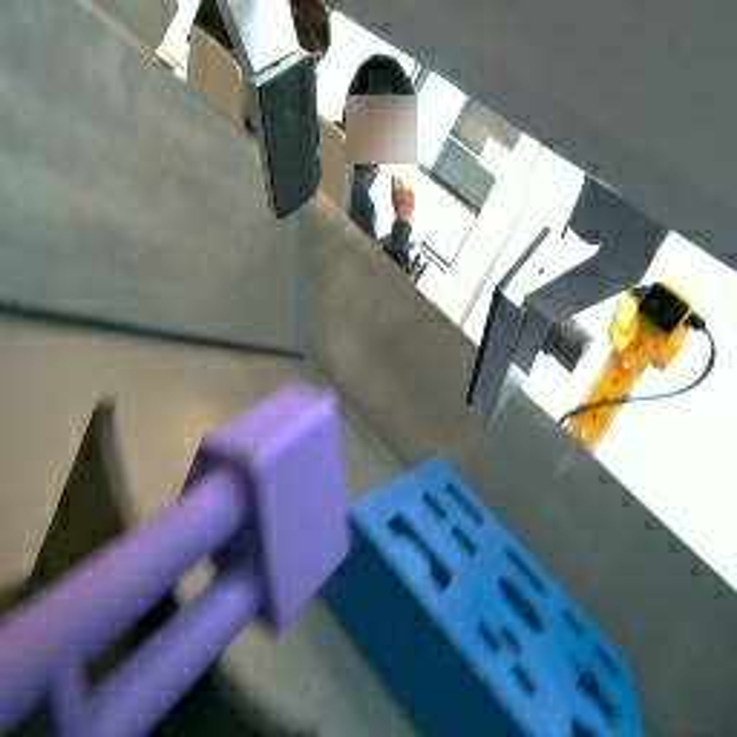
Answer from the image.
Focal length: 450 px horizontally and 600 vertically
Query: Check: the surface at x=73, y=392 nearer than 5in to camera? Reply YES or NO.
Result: NO
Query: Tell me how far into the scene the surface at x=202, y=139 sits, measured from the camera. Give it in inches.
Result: 18.9in
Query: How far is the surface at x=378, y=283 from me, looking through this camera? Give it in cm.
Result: 60.4cm
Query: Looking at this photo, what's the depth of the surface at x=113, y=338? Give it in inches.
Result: 14.0in
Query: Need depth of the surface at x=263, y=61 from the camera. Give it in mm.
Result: 140mm
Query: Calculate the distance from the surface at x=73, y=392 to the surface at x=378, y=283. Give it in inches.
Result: 15.5in
